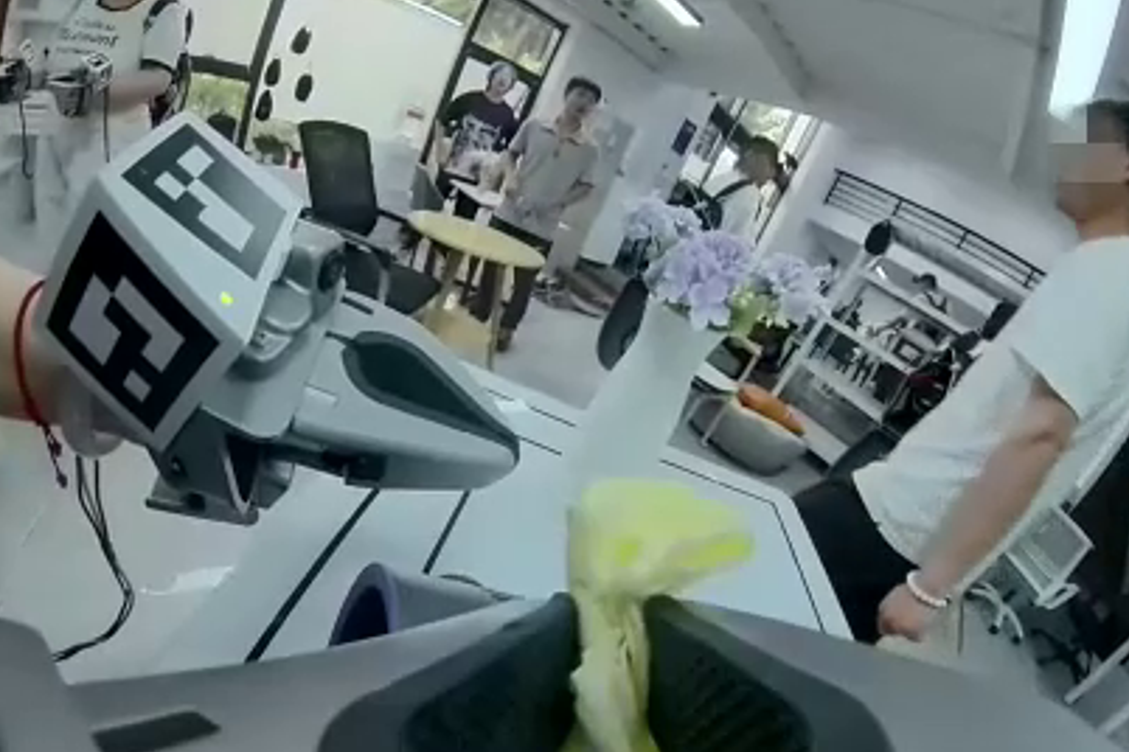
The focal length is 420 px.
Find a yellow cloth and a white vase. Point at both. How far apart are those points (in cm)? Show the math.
Yellow cloth: at (638, 540), depth ≈ 10.0 cm
White vase: at (624, 430), depth ≈ 39.5 cm
Offset in the image plane ≈ 0.4 cm
Depth offset = 39.5 − 10.0 = 29.5 cm
Straight-line distance = √(offset in the image plane² + depth offset²) = √(0.4² + 29.5²) = 29.5 cm
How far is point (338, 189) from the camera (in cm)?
137.3
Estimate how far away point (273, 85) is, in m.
2.43
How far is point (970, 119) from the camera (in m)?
2.18
